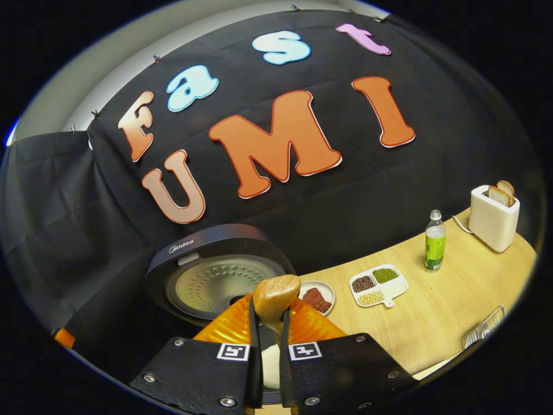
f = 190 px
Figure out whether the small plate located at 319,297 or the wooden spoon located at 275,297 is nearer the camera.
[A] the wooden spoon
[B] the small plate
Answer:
[A] the wooden spoon
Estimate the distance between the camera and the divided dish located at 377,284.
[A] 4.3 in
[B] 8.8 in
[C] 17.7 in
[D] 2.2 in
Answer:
[C] 17.7 in
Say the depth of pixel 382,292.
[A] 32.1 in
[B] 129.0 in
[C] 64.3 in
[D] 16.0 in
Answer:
[D] 16.0 in
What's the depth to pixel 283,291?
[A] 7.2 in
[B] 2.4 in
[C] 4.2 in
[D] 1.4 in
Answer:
[C] 4.2 in
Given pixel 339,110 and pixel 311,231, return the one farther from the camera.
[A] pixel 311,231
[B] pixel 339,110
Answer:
[A] pixel 311,231
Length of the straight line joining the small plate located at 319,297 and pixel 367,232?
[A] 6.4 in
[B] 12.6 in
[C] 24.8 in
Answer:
[B] 12.6 in
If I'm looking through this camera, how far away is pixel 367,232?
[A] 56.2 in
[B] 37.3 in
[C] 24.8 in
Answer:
[C] 24.8 in
